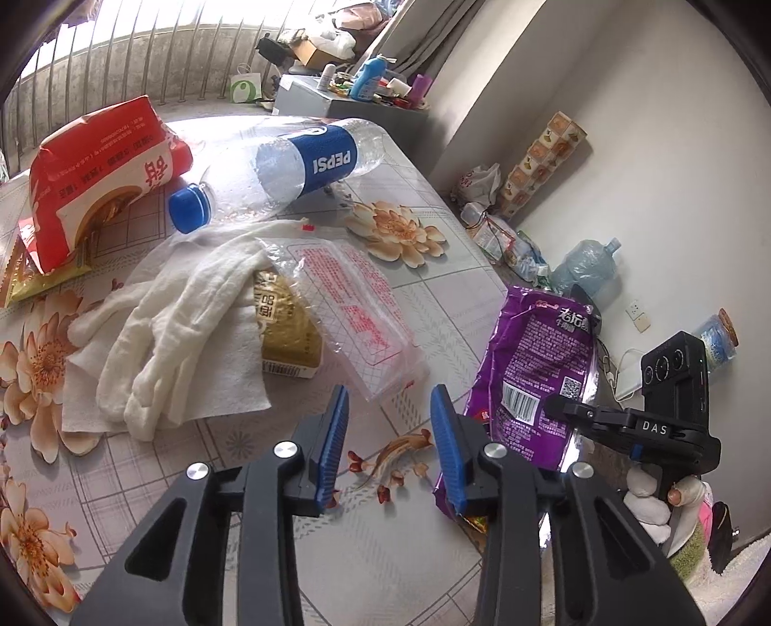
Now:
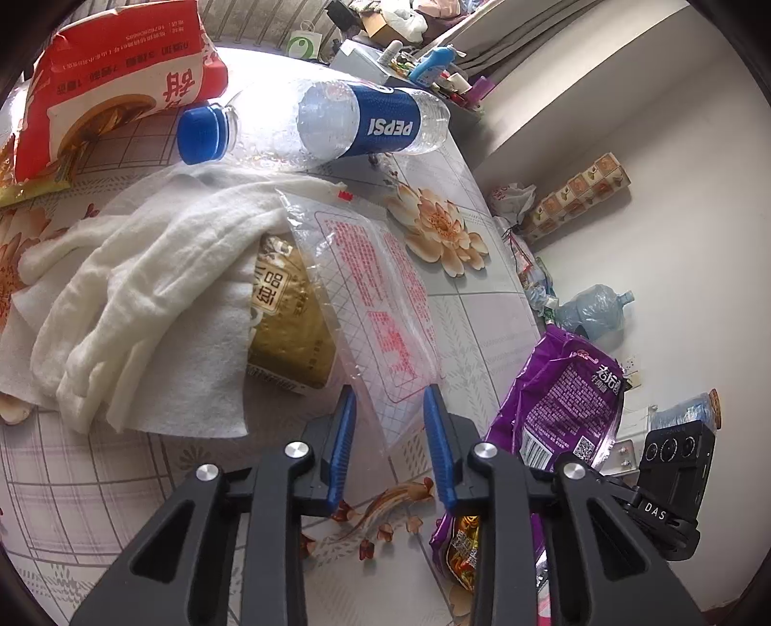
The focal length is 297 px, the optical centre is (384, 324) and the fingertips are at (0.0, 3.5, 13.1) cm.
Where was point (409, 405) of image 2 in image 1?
[385, 366]
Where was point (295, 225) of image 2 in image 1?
[275, 259]
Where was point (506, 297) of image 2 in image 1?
[470, 273]
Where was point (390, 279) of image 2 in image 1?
[355, 281]
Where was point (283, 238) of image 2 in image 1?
[268, 271]
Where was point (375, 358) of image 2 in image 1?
[350, 337]
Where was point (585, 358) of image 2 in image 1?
[544, 307]
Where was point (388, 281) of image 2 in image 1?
[354, 283]
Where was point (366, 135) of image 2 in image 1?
[314, 174]
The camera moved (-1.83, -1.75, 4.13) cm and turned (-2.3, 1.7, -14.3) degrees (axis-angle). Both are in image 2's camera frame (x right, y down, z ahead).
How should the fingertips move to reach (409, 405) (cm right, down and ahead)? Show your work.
Match in image 1: (385, 366)
Lens distortion: small
Without the rotation = (385, 366) rotated by (2.3, -1.7, 14.3) degrees = (367, 352)
Parallax in y = 352 - 405 = -53 px
Pixels from centre = 352 - 324 = 28 px
Depth = (focal length * move down - pixels from centre * move ahead) / parallax = (297 * (-1.75) - 28 * 4.13) / (-53) = (-519.75 - 115.64) / (-53) = -635.39 / (-53) = 12.0 cm
Right of the camera = (x - centre x) * depth / focal length = (409 - 384) * 12.0 / 297 = 1.0 cm
Down from the camera = (y - centre y) * depth / focal length = (405 - 324) * 12.0 / 297 = 3.3 cm
Offset = (right, down, depth) - fingertips = (1.0, 3.3, 12.0) - (0.0, 3.5, 13.1) = (1.0, -0.2, -1.1) cm
Between the fingers? yes
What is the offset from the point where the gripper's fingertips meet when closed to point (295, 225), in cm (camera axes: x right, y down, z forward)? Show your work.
Match in image 1: (275, 259)
Lens distortion: too large to triangulate
Estimated depth: about 11.3 cm
Right of the camera: about -3.7 cm
Down from the camera: about -4.1 cm
Offset = (right, down, depth) - fingertips = (-3.7, -4.1, 11.3) - (0.0, 3.5, 13.1) = (-3.7, -7.6, -1.8) cm
Between the fingers? no
